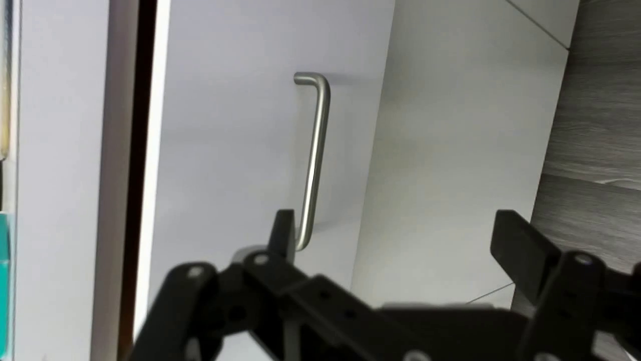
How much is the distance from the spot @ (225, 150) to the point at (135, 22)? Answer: 3.7 inches
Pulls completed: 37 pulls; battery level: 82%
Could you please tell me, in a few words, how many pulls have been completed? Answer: 37 pulls
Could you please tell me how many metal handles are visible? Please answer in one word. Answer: One
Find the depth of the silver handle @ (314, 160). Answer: 8.4 inches
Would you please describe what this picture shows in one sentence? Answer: A black two-fingered gripper is in front of a white panel with a curved-end silver handle, with a grey wood-look surface on the right.
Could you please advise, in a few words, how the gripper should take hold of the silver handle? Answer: Grasp the straight bar's middle, gently.
